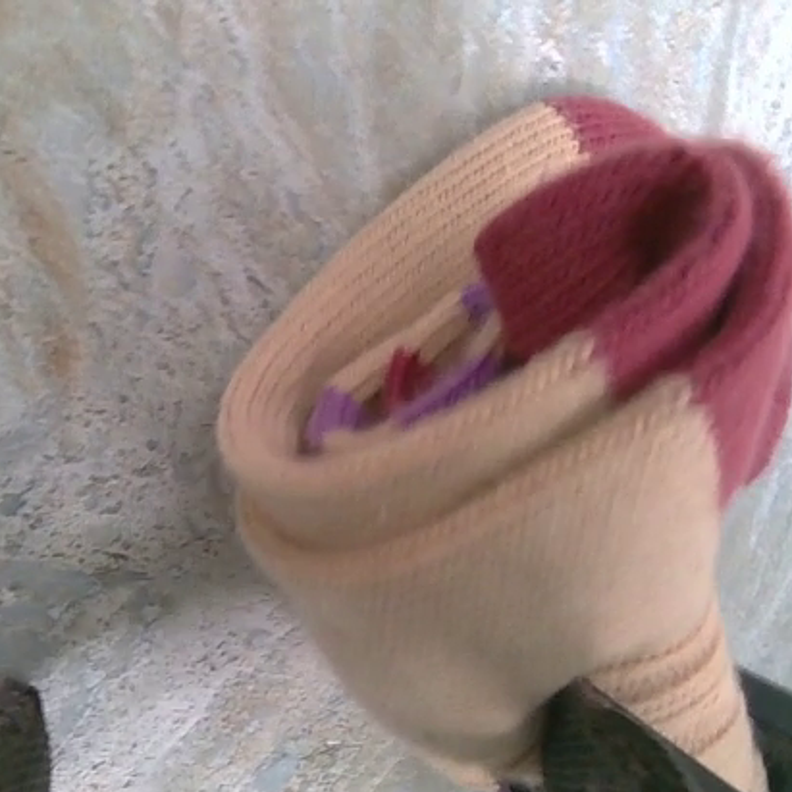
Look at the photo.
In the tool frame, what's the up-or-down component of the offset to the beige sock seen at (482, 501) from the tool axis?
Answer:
3.7 cm up
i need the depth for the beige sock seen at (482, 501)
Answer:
approximately 7.3 cm
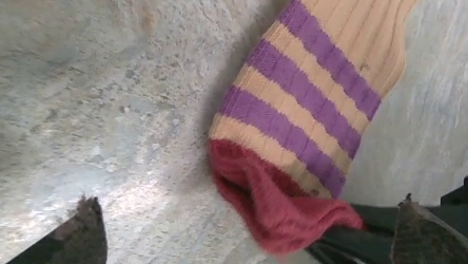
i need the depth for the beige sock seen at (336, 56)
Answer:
approximately 18.7 cm
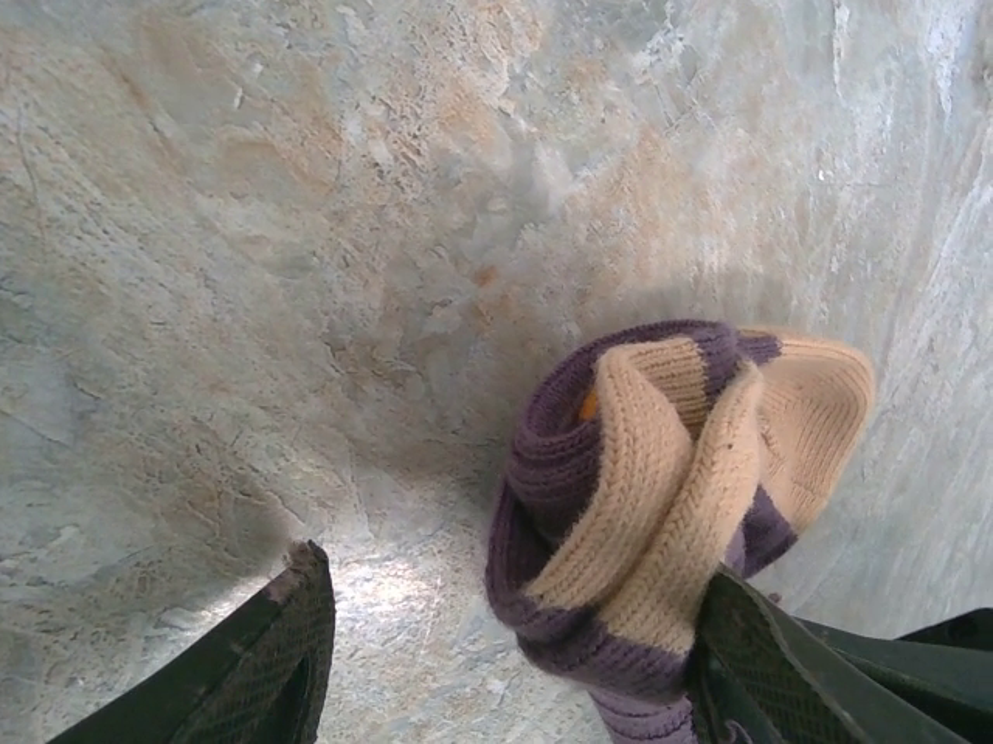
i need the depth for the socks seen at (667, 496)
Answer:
approximately 9.2 cm
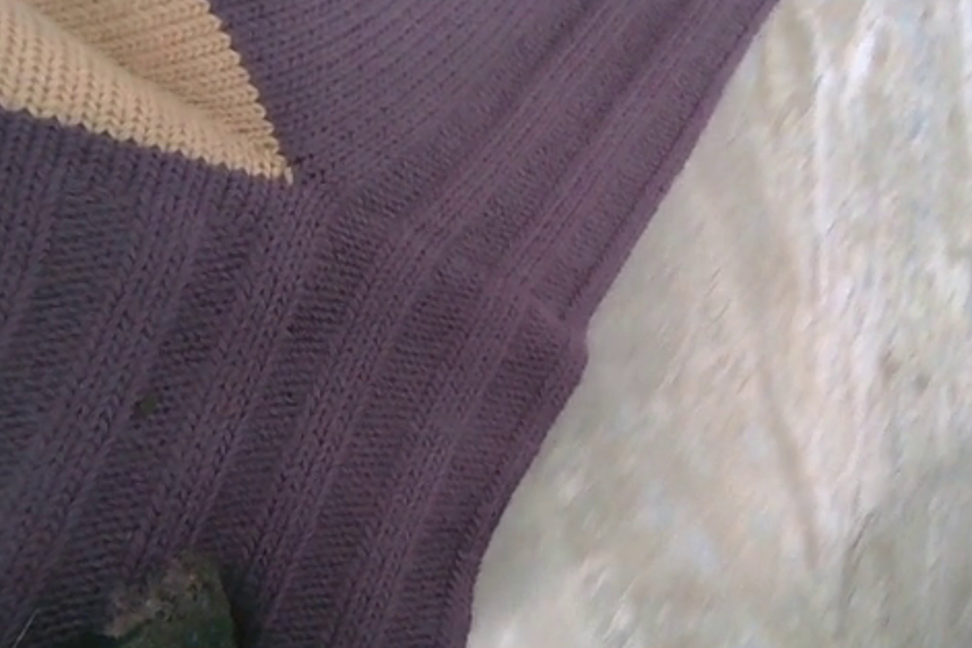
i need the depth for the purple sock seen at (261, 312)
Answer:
approximately 9.6 cm
